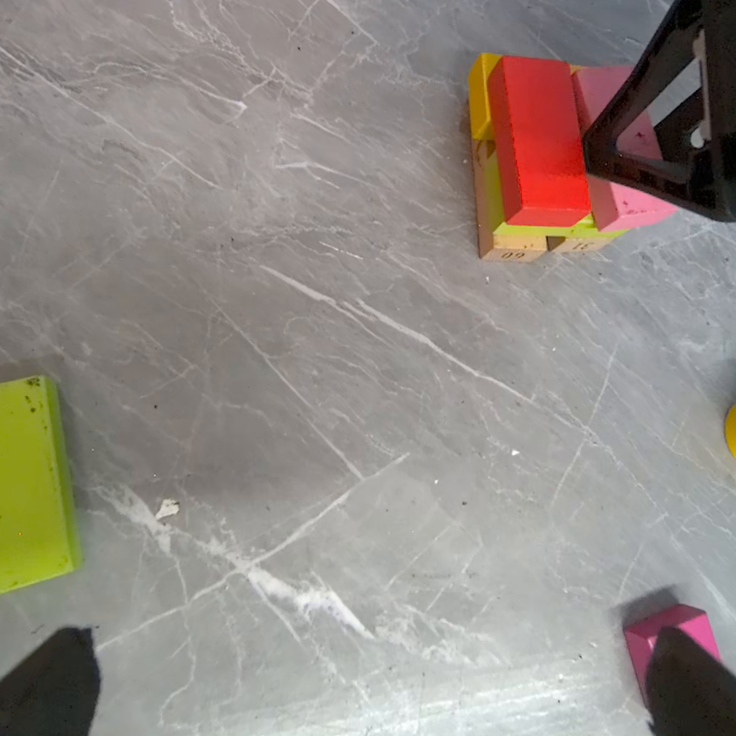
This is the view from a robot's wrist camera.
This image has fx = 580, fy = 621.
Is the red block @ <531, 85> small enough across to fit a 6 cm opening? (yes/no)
Yes

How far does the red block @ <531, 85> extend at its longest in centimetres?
6.2 cm

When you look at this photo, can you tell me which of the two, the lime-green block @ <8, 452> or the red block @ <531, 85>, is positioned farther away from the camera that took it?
The red block

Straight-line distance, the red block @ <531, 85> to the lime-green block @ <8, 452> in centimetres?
22.1 cm

